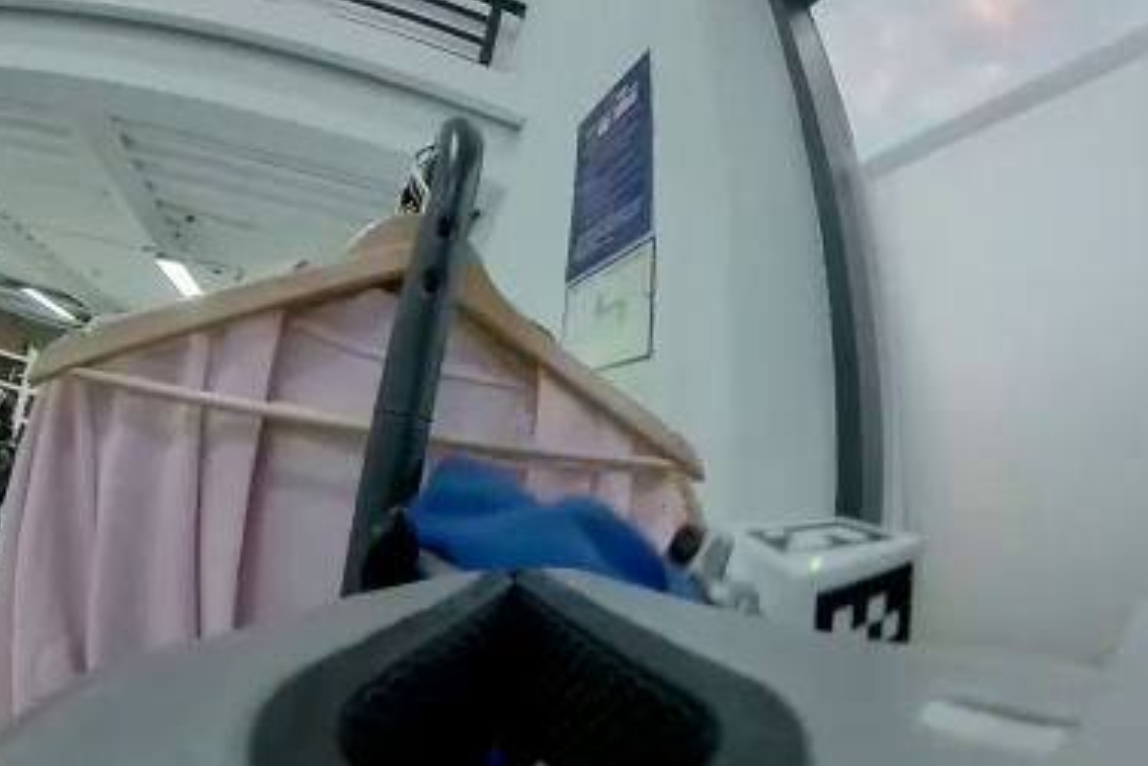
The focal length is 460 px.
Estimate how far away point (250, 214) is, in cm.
249.9
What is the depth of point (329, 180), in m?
2.162
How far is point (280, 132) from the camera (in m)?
1.449
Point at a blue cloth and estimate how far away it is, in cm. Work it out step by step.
Location: (478, 521)
Edge pixels: (416, 499), (671, 579)
Size in the image = sqrt((671 - 416)^2 + (579 - 499)^2) = 267 px
Actual size ≈ 9.3 cm
Depth = focal length * actual size / size in the image = 460 * 9.3 / 267 = 16.0 cm
